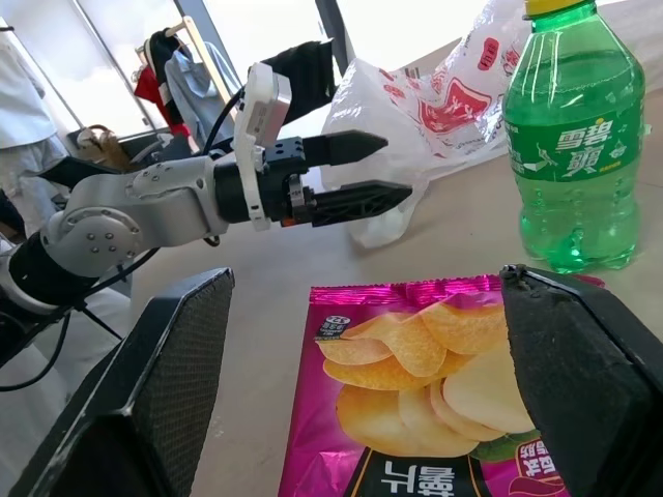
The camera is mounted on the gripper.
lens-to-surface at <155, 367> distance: 6.1 cm
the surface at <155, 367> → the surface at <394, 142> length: 36.1 cm
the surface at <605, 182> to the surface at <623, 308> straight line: 16.5 cm
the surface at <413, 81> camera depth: 46.9 cm
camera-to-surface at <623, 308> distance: 6.9 cm
